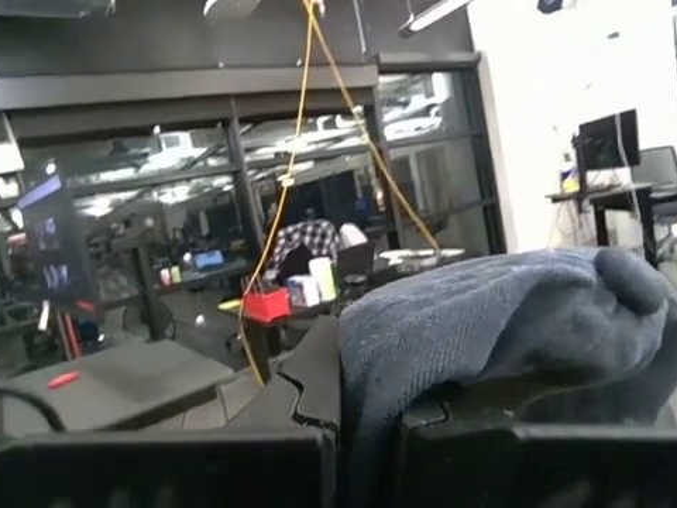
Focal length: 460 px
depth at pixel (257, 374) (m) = 2.62
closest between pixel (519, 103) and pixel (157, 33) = pixel (157, 33)
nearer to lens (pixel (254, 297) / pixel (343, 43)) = pixel (254, 297)
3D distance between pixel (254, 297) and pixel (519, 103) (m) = 3.81
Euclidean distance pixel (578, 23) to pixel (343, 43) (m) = 2.27
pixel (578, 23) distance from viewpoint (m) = 4.51
